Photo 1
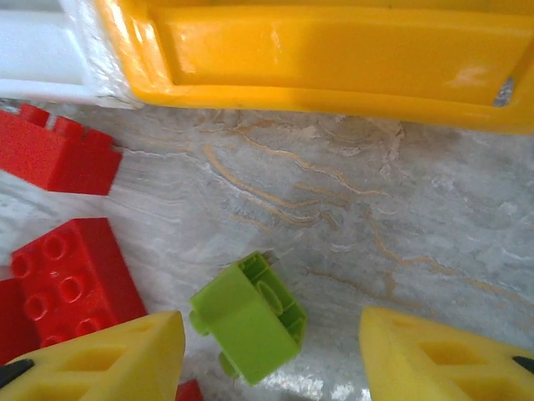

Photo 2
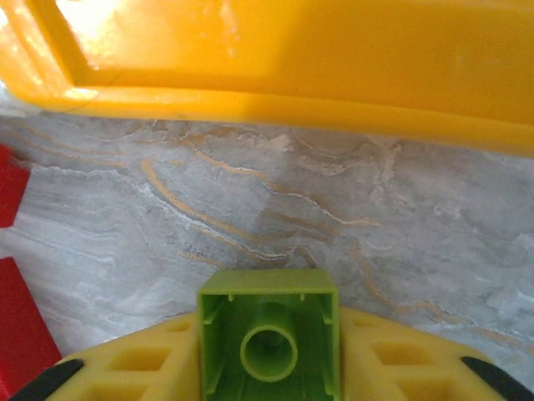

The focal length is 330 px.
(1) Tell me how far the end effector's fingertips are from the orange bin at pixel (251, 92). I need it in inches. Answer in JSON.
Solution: {"value_in": 2.5}
